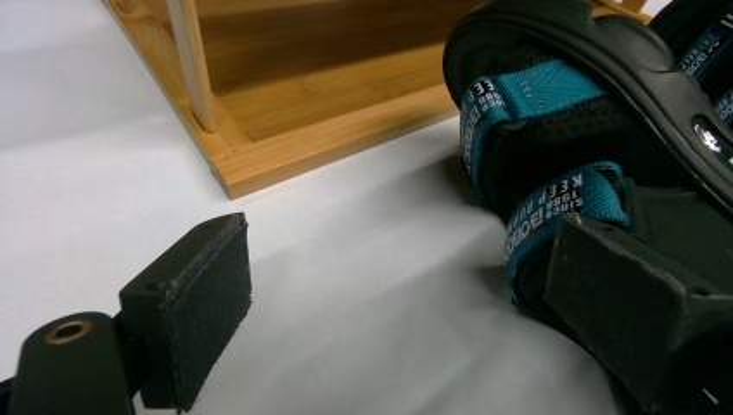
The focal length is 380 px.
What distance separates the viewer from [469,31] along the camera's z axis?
0.153 m

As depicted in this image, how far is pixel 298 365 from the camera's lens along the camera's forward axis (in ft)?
0.400

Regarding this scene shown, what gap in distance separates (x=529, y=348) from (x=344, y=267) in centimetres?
7.5

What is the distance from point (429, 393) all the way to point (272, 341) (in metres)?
0.055

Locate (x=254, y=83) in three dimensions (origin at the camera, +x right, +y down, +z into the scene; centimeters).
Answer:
(-6.4, -7.1, 21.4)

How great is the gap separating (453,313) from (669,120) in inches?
3.76

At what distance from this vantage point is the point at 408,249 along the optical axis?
159mm

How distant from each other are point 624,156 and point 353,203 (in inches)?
4.14

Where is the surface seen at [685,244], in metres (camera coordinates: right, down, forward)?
(0.077, 0.009, 0.090)

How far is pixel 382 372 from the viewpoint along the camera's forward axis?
0.408 ft

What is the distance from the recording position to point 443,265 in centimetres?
15.6

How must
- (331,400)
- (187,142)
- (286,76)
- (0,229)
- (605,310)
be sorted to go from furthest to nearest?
(286,76) > (187,142) > (0,229) > (331,400) > (605,310)

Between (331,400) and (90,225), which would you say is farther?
(90,225)

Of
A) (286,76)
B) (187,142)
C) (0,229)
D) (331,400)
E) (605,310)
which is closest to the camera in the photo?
(605,310)

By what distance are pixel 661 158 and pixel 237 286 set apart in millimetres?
128

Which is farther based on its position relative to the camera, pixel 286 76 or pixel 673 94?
pixel 286 76

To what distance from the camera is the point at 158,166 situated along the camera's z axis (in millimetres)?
169

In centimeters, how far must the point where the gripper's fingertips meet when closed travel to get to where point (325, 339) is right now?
4.7

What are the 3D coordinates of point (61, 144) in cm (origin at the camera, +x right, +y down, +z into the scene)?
(-14.0, -2.9, 17.0)

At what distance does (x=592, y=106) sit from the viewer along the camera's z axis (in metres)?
0.125

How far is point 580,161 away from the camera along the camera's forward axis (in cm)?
12.9

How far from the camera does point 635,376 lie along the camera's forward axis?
6.8 cm

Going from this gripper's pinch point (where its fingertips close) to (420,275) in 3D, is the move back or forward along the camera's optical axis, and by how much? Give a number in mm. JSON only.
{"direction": "forward", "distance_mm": 38}

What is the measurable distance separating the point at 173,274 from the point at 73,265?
9.6 centimetres

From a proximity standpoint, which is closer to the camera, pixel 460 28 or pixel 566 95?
pixel 566 95

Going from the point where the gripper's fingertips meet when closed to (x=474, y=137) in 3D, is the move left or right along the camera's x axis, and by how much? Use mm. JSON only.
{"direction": "right", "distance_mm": 31}

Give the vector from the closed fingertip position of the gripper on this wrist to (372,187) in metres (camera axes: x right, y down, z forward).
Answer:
(-0.007, -0.017, 0.067)
